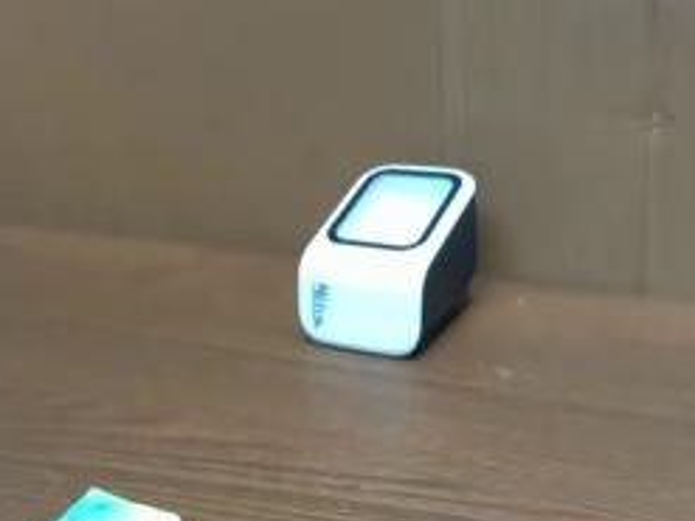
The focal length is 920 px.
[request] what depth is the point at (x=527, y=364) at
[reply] Close to 54.9 cm.
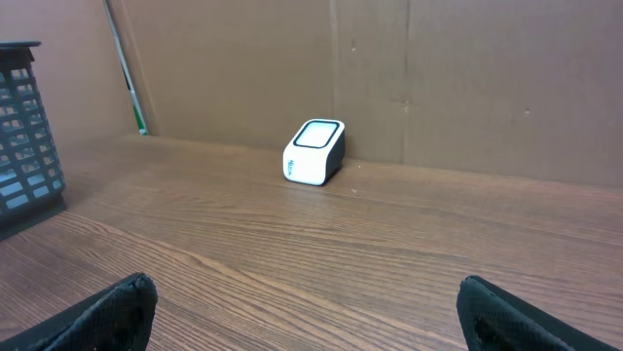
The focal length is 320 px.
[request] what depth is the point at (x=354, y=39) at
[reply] Close to 58.8 cm.
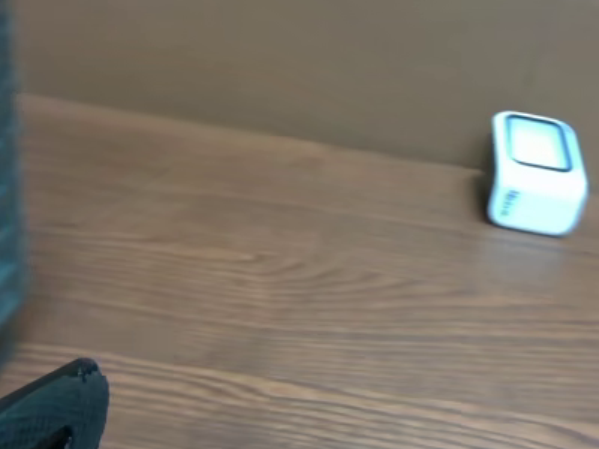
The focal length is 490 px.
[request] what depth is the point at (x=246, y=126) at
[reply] Close to 64.8 cm.
